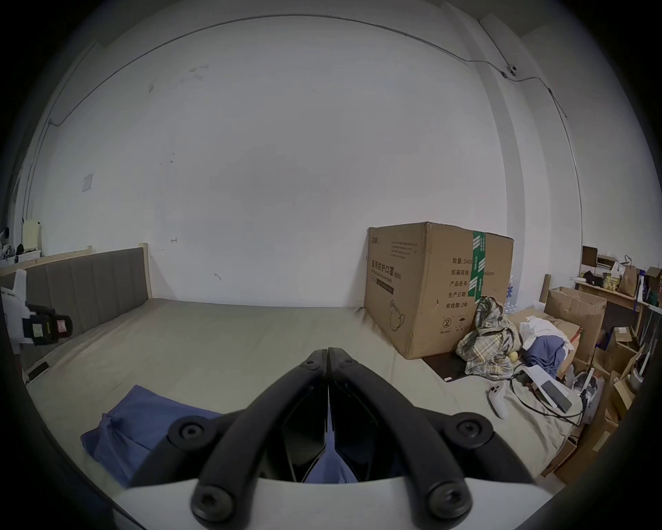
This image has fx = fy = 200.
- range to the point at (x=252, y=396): 426 mm
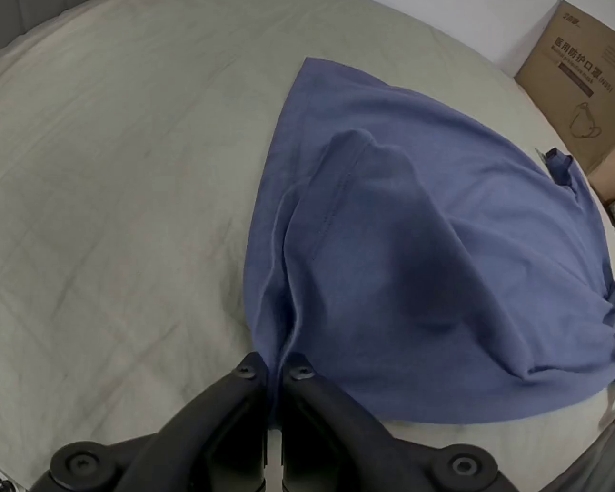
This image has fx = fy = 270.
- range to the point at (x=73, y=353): 85 mm
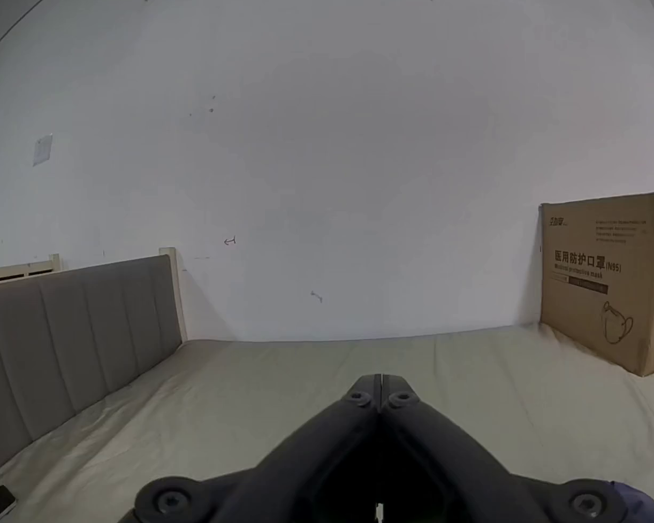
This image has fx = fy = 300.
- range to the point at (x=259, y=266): 1175 mm
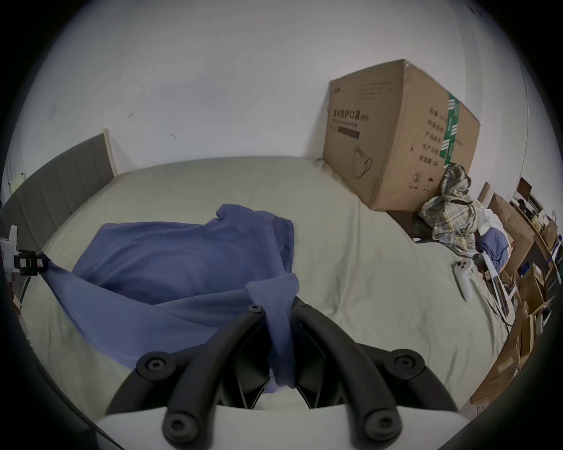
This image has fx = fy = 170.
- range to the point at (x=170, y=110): 703 mm
